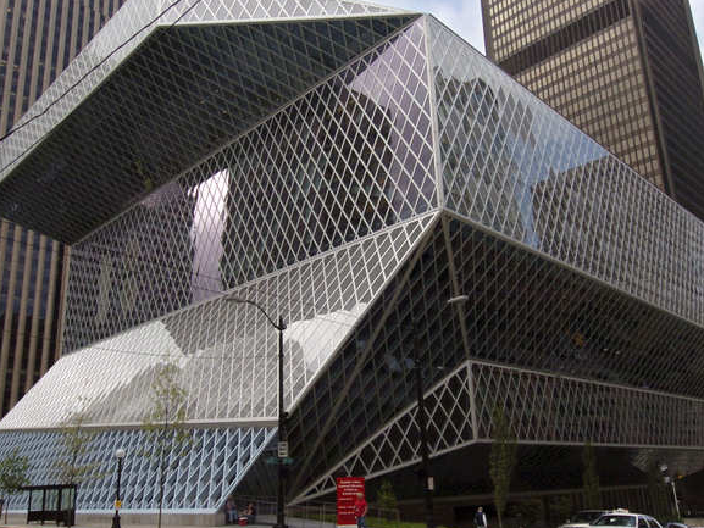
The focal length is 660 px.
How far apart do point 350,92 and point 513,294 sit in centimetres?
1666

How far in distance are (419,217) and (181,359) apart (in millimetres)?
21170

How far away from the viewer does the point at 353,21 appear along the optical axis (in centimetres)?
4011

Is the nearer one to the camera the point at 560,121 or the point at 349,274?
the point at 349,274

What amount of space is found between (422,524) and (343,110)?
84.2 feet

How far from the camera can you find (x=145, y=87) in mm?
49888

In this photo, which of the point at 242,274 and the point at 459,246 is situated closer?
the point at 459,246

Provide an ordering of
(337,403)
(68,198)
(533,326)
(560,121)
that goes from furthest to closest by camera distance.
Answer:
(68,198), (560,121), (533,326), (337,403)

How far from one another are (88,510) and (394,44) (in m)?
32.7

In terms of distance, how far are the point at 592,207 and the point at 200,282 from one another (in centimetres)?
3290

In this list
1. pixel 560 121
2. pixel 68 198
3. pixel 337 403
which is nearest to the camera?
pixel 337 403

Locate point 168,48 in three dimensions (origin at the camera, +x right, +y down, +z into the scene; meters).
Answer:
(-12.58, -14.84, 45.38)

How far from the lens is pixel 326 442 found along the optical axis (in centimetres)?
3460

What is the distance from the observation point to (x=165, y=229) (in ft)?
198

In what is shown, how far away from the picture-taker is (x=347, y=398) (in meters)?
34.6

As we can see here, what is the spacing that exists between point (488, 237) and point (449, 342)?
6.50 metres

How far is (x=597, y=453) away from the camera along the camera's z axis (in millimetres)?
49689

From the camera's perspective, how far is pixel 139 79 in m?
49.2

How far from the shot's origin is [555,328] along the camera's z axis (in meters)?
47.5

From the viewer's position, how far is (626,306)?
180 ft

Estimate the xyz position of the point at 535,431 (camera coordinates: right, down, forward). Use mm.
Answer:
(11484, 10493, 41588)

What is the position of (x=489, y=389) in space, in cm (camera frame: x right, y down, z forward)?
(799, 728, 3837)

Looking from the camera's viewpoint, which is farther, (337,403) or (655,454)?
(655,454)
